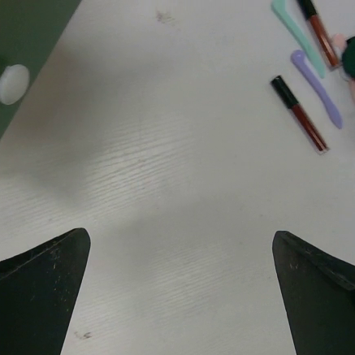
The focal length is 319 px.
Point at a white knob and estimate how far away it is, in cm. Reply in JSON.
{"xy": [13, 83], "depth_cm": 15.4}
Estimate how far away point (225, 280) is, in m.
0.36
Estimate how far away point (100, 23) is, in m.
0.33
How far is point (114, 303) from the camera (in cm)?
34.1
